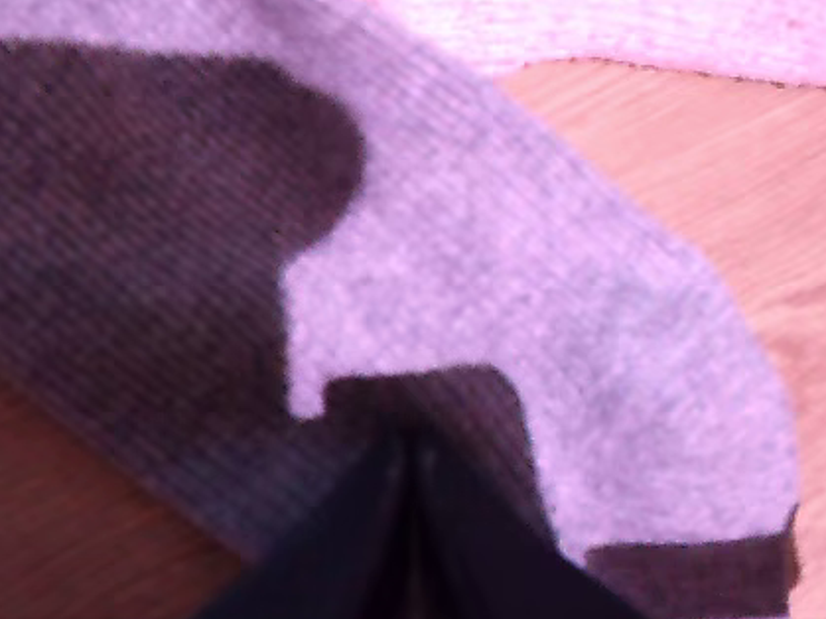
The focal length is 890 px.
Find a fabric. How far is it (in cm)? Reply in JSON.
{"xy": [237, 223], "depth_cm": 13.1}
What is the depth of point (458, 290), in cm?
13.5
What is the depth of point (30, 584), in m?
0.12
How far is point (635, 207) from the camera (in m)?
0.14
